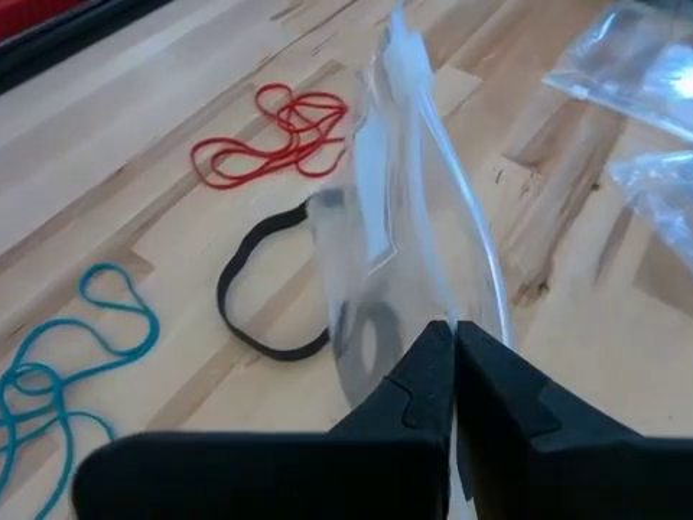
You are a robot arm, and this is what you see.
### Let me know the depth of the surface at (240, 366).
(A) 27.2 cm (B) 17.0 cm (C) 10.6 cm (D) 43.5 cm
A

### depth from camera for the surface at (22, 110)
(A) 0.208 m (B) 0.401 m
B

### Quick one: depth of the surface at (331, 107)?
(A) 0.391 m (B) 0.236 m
A

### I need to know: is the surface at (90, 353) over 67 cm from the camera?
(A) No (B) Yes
A

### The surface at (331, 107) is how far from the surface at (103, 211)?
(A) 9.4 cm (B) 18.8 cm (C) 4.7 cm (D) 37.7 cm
B

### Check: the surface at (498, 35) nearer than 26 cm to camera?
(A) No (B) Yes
A

